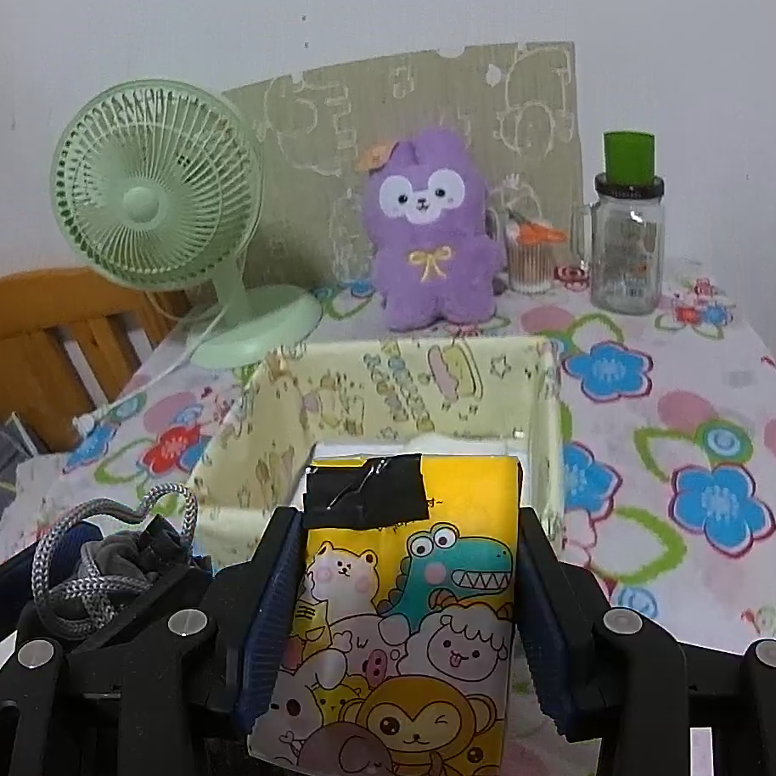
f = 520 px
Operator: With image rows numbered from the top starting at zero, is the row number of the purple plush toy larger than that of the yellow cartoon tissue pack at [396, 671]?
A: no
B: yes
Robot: A
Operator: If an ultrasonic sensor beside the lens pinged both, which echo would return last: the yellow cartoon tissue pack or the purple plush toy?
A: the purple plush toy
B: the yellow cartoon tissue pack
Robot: A
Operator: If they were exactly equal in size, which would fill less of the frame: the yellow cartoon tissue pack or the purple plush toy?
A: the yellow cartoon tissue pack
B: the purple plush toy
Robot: B
